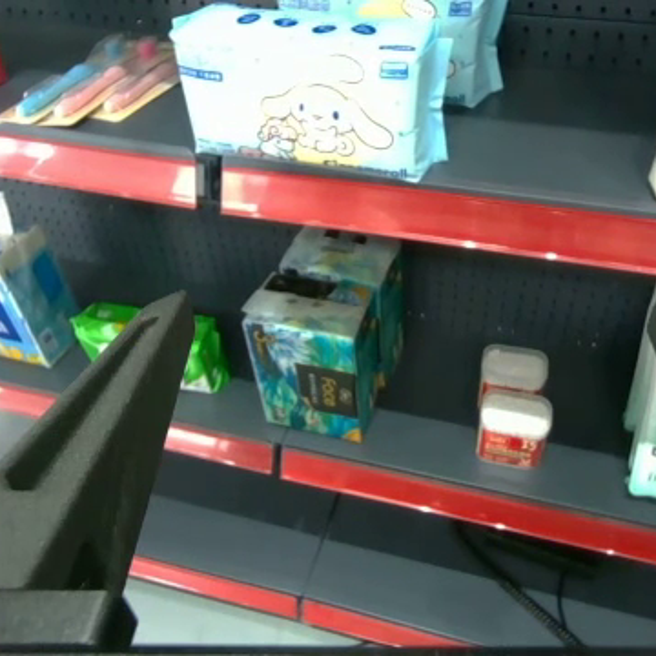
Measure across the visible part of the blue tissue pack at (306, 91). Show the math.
Physical size ≈ 20.5 cm
Opposite edges: (182, 81), (442, 102)
Size in the image = √((442 − 182)² + (102 − 81)²) = 261 px
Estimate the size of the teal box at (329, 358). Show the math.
Physical size ≈ 14.8 cm
Opposite edges: (249, 354), (375, 361)
Size in the image = √((375 − 249)² + (361 − 354)²) = 126 px
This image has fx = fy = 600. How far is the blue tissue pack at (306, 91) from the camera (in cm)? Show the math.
Depth = focal length × physical size / size in the image = 600 × 20.5 / 261 = 47.1 cm
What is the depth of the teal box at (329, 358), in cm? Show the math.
Depth = focal length × physical size / size in the image = 600 × 14.8 / 126 = 70.5 cm
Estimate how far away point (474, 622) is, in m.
0.950
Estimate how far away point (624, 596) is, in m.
0.979
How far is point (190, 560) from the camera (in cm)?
100.2
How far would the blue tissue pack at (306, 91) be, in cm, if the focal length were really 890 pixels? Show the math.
Depth = focal length × physical size / size in the image = 890 × 20.5 / 261 = 69.9 cm
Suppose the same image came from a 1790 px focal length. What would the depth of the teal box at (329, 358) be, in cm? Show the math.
Depth = focal length × physical size / size in the image = 1790 × 14.8 / 126 = 210.3 cm
